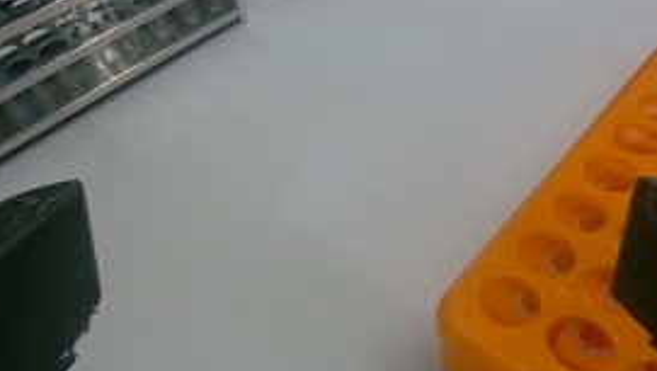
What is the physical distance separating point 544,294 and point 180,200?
187 mm

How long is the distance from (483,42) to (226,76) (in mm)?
168

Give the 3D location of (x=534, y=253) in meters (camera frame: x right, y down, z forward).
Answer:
(0.068, 0.023, 0.175)

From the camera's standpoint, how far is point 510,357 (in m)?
0.151

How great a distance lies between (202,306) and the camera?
23.0cm

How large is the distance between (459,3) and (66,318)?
360 mm

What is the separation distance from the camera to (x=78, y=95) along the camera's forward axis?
0.335 m

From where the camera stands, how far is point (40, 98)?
12.66 inches

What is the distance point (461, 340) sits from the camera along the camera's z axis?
157 millimetres

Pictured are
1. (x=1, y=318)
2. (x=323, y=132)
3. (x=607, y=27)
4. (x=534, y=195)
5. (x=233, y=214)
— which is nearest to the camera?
(x=1, y=318)

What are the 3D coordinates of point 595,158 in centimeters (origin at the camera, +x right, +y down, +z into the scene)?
(9.9, -1.0, 19.7)

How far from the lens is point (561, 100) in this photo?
0.293m

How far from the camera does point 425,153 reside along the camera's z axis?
0.278 metres

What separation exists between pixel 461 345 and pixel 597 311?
0.135 ft

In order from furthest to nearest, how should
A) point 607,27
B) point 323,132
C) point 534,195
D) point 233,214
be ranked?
point 607,27
point 323,132
point 233,214
point 534,195

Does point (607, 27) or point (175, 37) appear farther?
point (175, 37)

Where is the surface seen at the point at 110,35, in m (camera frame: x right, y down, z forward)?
(-0.138, -0.095, 0.331)

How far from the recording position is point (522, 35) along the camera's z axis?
33.9 centimetres

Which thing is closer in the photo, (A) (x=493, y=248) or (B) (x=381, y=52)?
(A) (x=493, y=248)

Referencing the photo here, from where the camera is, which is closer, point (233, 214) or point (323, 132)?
point (233, 214)

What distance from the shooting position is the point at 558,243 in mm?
176

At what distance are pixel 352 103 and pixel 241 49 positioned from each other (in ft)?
0.344

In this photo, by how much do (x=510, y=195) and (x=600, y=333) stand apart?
0.349 feet
